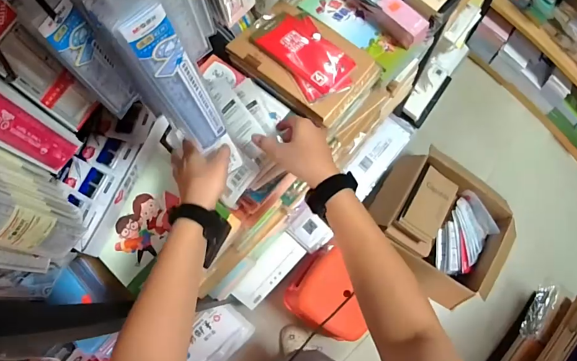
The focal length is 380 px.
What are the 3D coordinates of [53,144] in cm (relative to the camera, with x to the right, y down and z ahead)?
(-24.4, -3.7, 34.2)

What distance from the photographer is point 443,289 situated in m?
1.155

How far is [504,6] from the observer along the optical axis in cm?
125.5

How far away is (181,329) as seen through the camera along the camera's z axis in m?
0.357

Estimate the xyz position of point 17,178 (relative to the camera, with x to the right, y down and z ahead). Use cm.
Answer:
(-24.1, -0.1, 27.8)

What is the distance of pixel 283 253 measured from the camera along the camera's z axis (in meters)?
1.213

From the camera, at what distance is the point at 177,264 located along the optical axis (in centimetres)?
37.7

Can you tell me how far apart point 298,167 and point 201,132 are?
0.126 m

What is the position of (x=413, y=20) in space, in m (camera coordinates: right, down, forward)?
(0.222, -0.269, 0.588)

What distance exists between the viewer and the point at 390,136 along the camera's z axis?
4.354 ft

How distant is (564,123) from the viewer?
1380 millimetres

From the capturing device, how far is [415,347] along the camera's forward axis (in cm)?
34.7

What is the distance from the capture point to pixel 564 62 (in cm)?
120.8
